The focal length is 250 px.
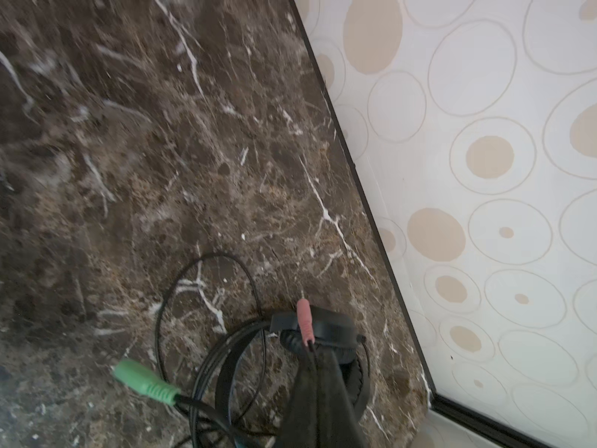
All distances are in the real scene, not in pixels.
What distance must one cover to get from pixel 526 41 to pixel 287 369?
0.48m

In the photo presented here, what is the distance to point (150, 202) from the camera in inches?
11.39

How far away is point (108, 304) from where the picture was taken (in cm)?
26.5

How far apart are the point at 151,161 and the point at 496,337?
1.979 ft

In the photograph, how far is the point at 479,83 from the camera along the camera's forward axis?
30.5 centimetres

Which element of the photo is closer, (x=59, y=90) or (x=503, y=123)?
(x=59, y=90)

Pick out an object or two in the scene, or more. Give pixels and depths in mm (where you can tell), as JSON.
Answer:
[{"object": "pink plug", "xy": [305, 322]}, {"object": "green plug", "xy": [142, 382]}, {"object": "black headphones", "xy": [333, 324], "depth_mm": 302}]

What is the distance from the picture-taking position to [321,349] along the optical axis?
0.965 ft

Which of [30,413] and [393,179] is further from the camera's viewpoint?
[393,179]

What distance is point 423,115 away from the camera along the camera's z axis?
1.219ft

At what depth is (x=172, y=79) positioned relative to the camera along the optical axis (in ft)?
1.01

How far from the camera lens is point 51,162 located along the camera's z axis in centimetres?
25.0

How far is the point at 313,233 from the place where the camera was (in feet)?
1.34

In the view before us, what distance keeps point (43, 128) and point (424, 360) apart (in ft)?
2.42

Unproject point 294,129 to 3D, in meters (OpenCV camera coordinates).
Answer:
(-0.005, -0.141, 0.401)

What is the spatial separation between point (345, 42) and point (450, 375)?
682 mm

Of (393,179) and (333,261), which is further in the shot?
(393,179)

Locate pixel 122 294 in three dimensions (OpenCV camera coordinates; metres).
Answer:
(-0.177, 0.067, 0.271)
